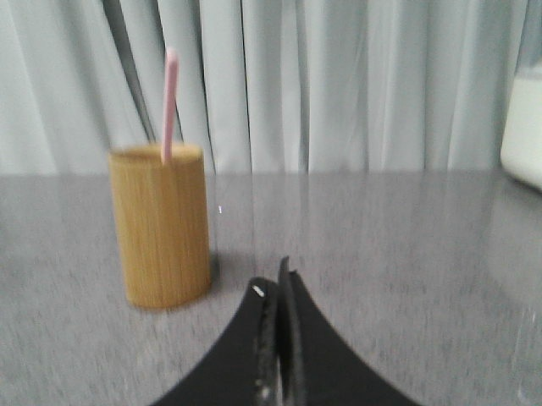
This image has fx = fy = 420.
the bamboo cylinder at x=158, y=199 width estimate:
76 mm
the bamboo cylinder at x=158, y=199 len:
151 mm
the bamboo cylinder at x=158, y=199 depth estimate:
338 mm
